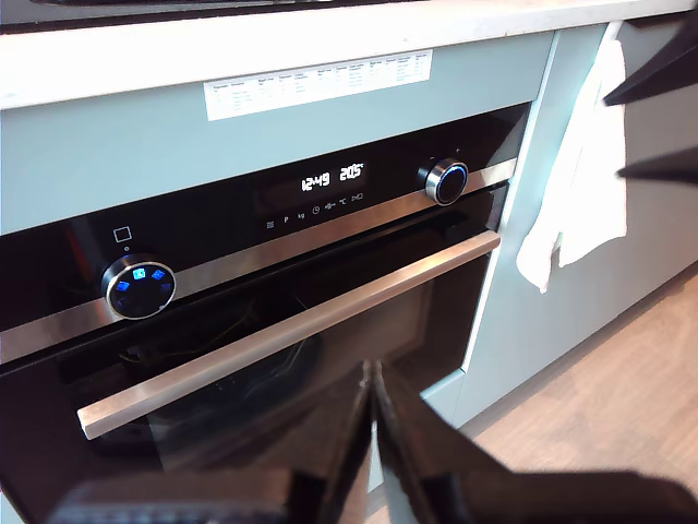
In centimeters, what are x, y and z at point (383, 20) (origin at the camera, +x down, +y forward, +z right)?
(-19.5, 38.4, 1.7)

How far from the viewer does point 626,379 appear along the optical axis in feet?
4.143

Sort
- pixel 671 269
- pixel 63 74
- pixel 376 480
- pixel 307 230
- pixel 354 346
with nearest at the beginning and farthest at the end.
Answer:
1. pixel 63 74
2. pixel 307 230
3. pixel 354 346
4. pixel 376 480
5. pixel 671 269

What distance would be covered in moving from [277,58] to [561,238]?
55.7cm

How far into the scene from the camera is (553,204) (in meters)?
0.702

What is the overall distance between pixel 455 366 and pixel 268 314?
0.455 m

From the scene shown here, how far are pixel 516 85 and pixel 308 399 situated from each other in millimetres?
444

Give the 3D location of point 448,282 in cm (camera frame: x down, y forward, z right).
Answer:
(1.4, 68.7, 12.2)

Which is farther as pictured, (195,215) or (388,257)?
(388,257)

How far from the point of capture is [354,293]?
0.539 metres

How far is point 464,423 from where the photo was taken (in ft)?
3.428

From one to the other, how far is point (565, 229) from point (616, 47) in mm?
248

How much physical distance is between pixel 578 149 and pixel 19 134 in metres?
0.608

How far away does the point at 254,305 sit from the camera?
1.588ft

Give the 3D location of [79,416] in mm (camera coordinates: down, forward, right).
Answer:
(115, 393, -223)

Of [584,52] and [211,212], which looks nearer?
[211,212]

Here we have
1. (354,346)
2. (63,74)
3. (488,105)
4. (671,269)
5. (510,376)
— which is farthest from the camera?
(671,269)

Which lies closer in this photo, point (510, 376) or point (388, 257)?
point (388, 257)

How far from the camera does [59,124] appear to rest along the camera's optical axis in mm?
297

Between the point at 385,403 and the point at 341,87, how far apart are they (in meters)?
0.350

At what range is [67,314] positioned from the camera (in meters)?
0.373

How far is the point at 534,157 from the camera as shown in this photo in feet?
2.128

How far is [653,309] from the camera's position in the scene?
1482 millimetres
